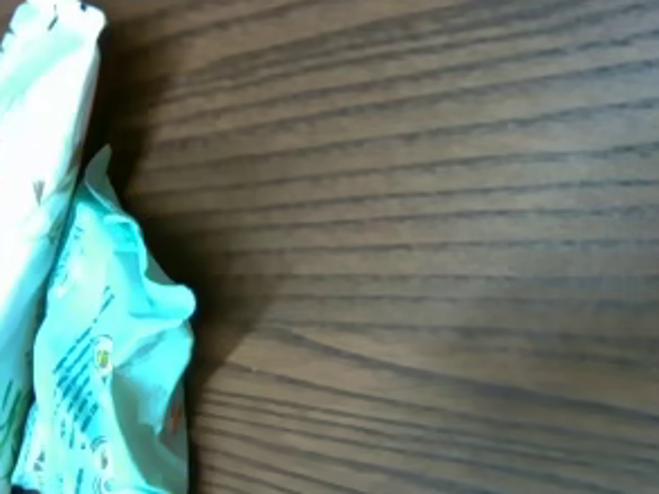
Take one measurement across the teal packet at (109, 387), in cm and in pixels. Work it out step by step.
Physical size ≈ 4.4 cm
Edges: (33, 376), (180, 398)
Size in pixels = √((180 - 33)² + (398 - 376)²) = 149 px
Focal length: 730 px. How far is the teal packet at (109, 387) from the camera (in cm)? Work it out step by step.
Depth = focal length × physical size / size in pixels = 730 × 4.4 / 149 = 21.6 cm
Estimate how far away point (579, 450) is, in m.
0.19
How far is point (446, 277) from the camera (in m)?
0.20
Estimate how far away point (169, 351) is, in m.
0.20
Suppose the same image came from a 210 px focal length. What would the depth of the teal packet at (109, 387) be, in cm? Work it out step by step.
Depth = focal length × physical size / size in pixels = 210 × 4.4 / 149 = 6.2 cm
